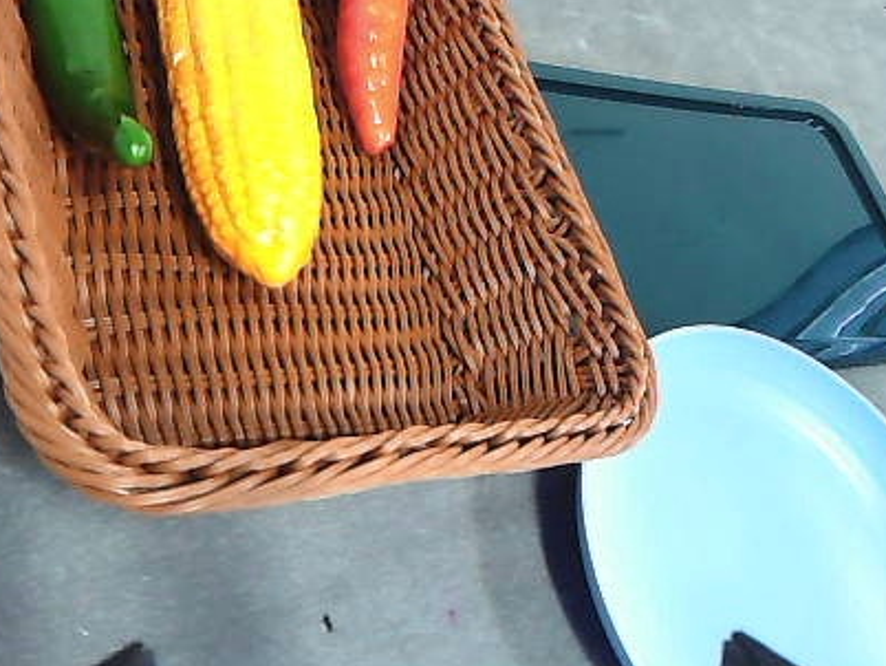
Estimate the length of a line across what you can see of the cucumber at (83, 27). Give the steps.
Real size ≈ 2.6 cm
Edge pixels: (33, 38), (117, 20)
Size in the image = √((117 − 33)² + (38 − 20)²) = 86 px
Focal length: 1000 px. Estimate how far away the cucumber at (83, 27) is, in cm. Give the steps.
Depth = focal length × real size ÷ size in the image = 1000 × 2.6 ÷ 86 = 30.2 cm
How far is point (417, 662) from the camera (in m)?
0.314
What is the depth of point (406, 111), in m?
0.390
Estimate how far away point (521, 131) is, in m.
0.360
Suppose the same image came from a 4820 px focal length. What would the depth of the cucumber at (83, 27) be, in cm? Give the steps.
Depth = focal length × real size ÷ size in the image = 4820 × 2.6 ÷ 86 = 145.7 cm
